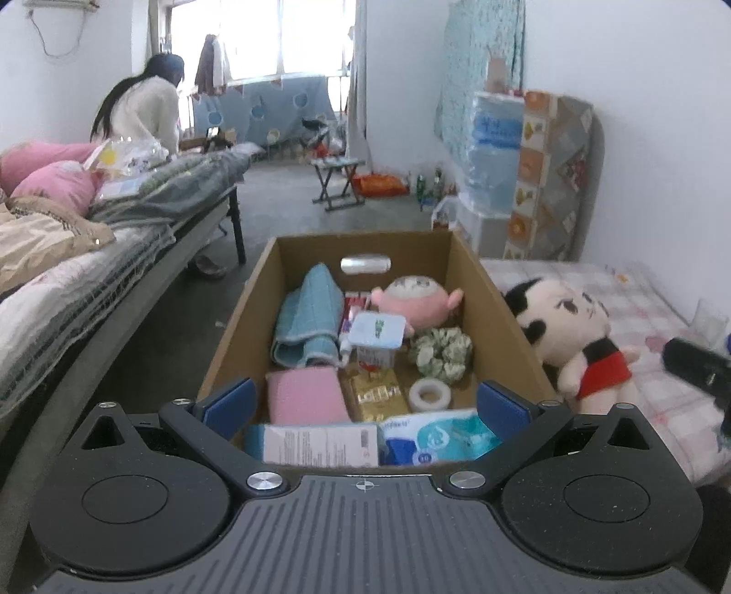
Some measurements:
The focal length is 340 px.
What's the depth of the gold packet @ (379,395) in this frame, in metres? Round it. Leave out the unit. 0.35
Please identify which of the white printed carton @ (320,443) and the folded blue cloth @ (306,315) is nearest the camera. white printed carton
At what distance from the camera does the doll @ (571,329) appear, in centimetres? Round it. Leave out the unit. 32
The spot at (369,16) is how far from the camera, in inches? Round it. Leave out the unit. 74
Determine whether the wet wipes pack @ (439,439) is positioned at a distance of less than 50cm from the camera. yes
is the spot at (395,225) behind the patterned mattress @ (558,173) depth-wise yes
